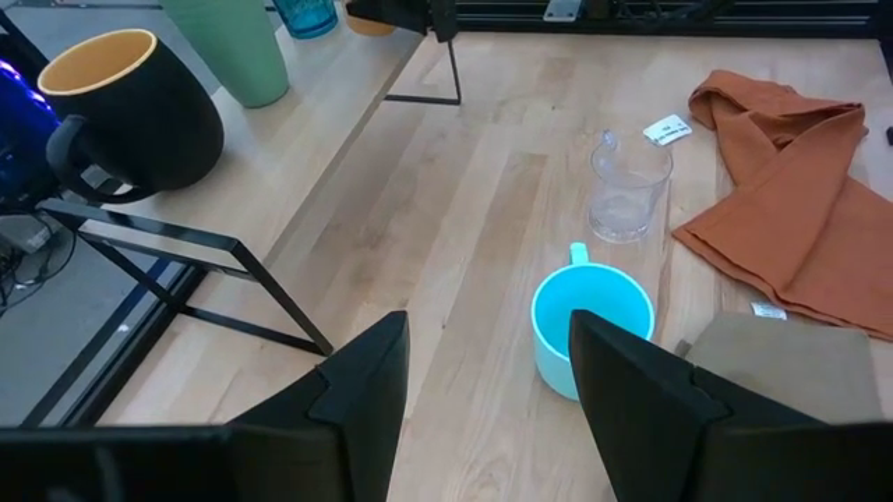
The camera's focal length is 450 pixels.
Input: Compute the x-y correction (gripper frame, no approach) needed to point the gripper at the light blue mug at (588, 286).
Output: Right by 10.0 cm; down by 9.1 cm
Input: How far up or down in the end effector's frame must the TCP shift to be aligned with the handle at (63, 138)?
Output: Up by 2.6 cm
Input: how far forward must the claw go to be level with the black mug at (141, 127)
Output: 24.7 cm
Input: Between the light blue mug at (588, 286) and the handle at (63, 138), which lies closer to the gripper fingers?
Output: The light blue mug
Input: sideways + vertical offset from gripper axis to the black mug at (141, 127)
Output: Left by 24.0 cm; up by 3.2 cm
